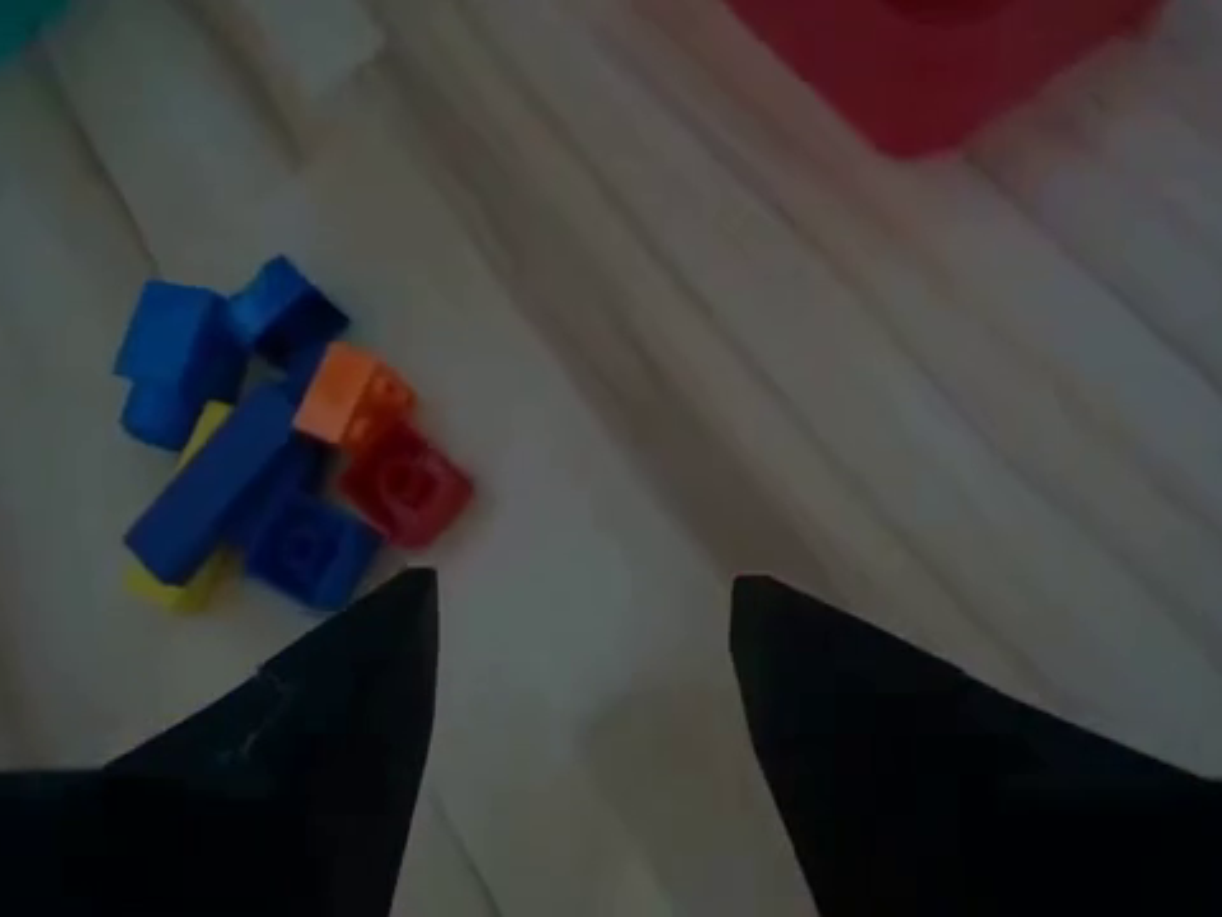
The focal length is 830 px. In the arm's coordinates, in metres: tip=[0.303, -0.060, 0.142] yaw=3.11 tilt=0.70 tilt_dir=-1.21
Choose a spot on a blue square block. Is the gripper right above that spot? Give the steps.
Blue square block: at (314, 551)
Where the gripper would land: (706, 657)
Error right in the image ≈ -0.120 m
Error up in the image ≈ 0.034 m
Image right, in the arm's axes = (cos(yaw), sin(yaw)) = (cos(3.11), sin(3.11)) = (-1.000, 0.032)
Image up, in the arm's axes = (-sin(yaw), cos(yaw)) = (-0.032, -1.000)
Move = error right × image right + error up × image up = -0.120 × (-1.000, 0.032) + 0.034 × (-0.032, -1.000) = (0.119, -0.038) m
Goal = tip + move = (0.303, -0.060) + (0.119, -0.038) = (0.422, -0.098) m
Distance to move = √(0.119² + (-0.038)²) = 0.125 m
Lined up (within 0.02 m)? 0.125 ≥ 0.02, so no
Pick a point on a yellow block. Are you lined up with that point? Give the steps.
Yellow block: at (179, 597)
Where the gripper would land: (706, 657)
Error right in the image ≈ -0.178 m
Error up in the image ≈ 0.022 m
Image right, in the arm's axes = (cos(yaw), sin(yaw)) = (cos(3.11), sin(3.11)) = (-1.000, 0.032)
Image up, in the arm's axes = (-sin(yaw), cos(yaw)) = (-0.032, -1.000)
Move = error right × image right + error up × image up = -0.178 × (-1.000, 0.032) + 0.022 × (-0.032, -1.000) = (0.177, -0.028) m
Goal = tip + move = (0.303, -0.060) + (0.177, -0.028) = (0.480, -0.088) m
Distance to move = √(0.177² + (-0.028)²) = 0.179 m
Lined up (within 0.02 m)? 0.179 ≥ 0.02, so no
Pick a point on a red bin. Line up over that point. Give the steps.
Red bin: at (920, 64)
Where the gripper would land: (706, 657)
Error right in the image ≈ 0.070 m
Error up in the image ≈ 0.151 m
Image right, in the arm's axes = (cos(yaw), sin(yaw)) = (cos(3.11), sin(3.11)) = (-1.000, 0.032)
Image up, in the arm's axes = (-sin(yaw), cos(yaw)) = (-0.032, -1.000)
Move = error right × image right + error up × image up = 0.070 × (-1.000, 0.032) + 0.151 × (-0.032, -1.000) = (-0.075, -0.149) m
Goal = tip + move = (0.303, -0.060) + (-0.075, -0.149) = (0.228, -0.209) m
Distance to move = √((-0.075)² + (-0.149)²) = 0.167 m
Lined up already (within 0.02 m)? 0.167 ≥ 0.02, so no
